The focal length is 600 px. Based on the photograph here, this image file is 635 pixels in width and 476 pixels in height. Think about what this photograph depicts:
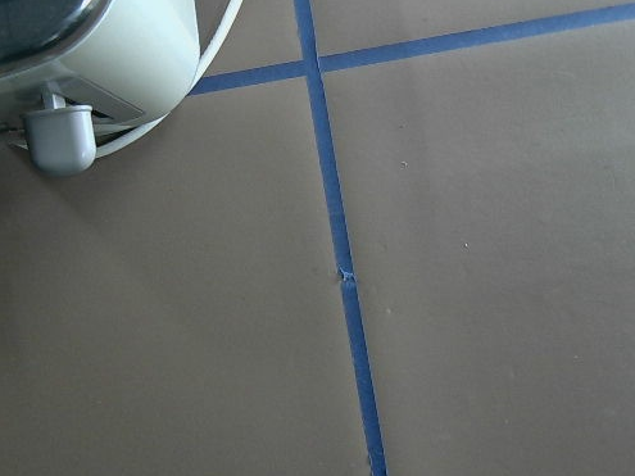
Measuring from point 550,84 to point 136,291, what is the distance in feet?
0.928

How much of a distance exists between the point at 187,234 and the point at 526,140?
21.4 centimetres

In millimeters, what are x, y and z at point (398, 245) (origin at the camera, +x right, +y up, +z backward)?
(49, -5, -369)

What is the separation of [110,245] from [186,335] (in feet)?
0.238

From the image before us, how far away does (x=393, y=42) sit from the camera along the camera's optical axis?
363mm

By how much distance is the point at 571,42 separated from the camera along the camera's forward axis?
14.41 inches

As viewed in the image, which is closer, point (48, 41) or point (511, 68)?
point (48, 41)

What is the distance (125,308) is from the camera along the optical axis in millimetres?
365

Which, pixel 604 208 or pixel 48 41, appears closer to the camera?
pixel 48 41

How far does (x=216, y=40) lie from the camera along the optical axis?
0.353 meters

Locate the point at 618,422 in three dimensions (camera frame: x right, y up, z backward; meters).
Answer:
(0.185, -0.113, -0.377)

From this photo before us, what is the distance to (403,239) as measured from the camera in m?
0.369

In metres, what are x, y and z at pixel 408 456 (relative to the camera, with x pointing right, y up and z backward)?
(0.056, -0.135, -0.375)

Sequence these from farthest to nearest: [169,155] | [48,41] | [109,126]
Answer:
[169,155]
[109,126]
[48,41]

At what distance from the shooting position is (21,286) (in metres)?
0.362

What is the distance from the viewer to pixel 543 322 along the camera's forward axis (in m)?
0.374

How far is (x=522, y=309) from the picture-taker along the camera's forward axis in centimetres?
37.3

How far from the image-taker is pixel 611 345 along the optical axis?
37.5 cm

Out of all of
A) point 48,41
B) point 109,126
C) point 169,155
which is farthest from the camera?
point 169,155

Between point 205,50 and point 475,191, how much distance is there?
0.184 metres

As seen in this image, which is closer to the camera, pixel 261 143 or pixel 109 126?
pixel 109 126

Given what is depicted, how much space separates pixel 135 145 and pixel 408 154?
16.8 cm

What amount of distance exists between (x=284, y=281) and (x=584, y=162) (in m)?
0.196
